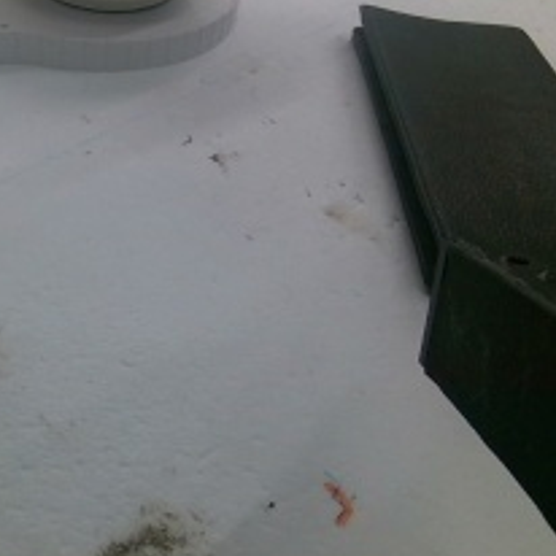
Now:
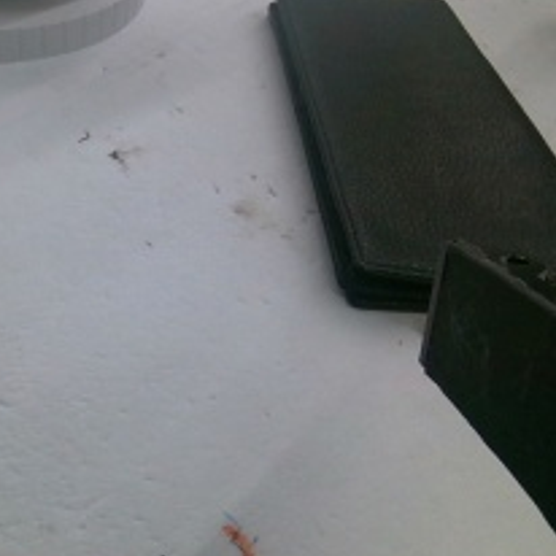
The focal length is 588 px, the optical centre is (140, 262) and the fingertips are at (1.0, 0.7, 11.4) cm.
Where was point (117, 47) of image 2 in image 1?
[213, 62]
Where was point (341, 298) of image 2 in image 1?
[426, 296]
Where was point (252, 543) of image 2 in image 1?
[351, 500]
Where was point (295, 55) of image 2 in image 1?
[382, 74]
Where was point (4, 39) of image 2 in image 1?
[112, 50]
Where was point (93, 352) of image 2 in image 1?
[203, 327]
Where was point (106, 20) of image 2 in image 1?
[204, 37]
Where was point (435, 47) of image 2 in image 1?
[515, 73]
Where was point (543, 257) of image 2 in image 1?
out of view
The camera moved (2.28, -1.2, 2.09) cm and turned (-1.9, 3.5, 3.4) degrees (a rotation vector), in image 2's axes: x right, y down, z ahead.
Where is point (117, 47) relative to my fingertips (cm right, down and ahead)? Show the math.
In image 1: (213, 62)
Lens distortion: small
Without the rotation = (213, 62) rotated by (1.9, -3.5, -3.4) degrees = (165, 38)
Shift in x = 165 - 117 = 48 px
Pixels from centre = 165 - 140 = 25 px
Depth = (focal length * move right - pixels from centre * move ahead) / shift = (588 * 2.28 - 25 * 2.09) / 48 = (1340.64 - 52.25) / 48 = 1288.39 / 48 = 26.8 cm
Right of the camera = (x - centre x) * depth / focal length = (117 - 140) * 26.8 / 588 = -1.0 cm
Down from the camera = (y - centre y) * depth / focal length = (47 - 262) * 26.8 / 588 = -9.8 cm
Offset = (right, down, depth) - fingertips = (-1.0, -9.8, 26.8) - (1.0, 0.7, 11.4) = (-2.0, -10.5, 15.4) cm
Between the fingers? no
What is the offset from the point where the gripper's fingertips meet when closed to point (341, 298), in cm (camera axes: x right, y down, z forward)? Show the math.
In image 1: (426, 296)
Lens distortion: small
Without the rotation = (426, 296) rotated by (1.9, -3.5, -3.4) degrees = (383, 260)
Shift in x = 383 - 341 = 42 px
Pixels from centre = 383 - 140 = 243 px
Depth = (focal length * move right - pixels from centre * move ahead) / shift = (588 * 2.28 - 243 * 2.09) / 42 = (1340.64 - 507.87) / 42 = 832.77 / 42 = 19.8 cm
Right of the camera = (x - centre x) * depth / focal length = (341 - 140) * 19.8 / 588 = 6.8 cm
Down from the camera = (y - centre y) * depth / focal length = (298 - 262) * 19.8 / 588 = 1.2 cm
Offset = (right, down, depth) - fingertips = (6.8, 1.2, 19.8) - (1.0, 0.7, 11.4) = (5.8, 0.5, 8.4) cm
Between the fingers? no
